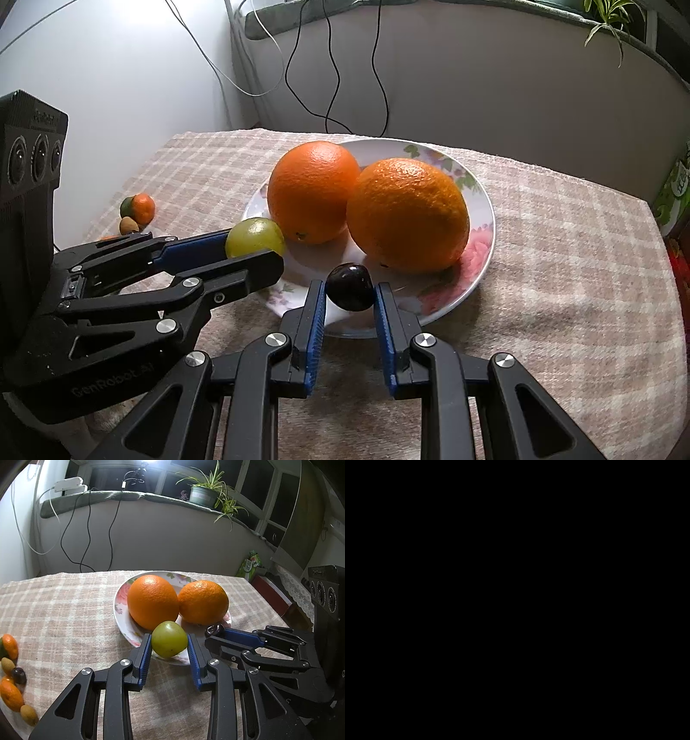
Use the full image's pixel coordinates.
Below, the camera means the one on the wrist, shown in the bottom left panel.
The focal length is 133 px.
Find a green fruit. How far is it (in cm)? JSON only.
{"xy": [169, 639], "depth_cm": 10.9}
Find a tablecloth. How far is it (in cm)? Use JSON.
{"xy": [64, 615], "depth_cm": 16.0}
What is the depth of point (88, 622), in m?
0.167
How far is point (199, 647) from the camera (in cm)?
9.7
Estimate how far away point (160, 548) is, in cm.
55.7
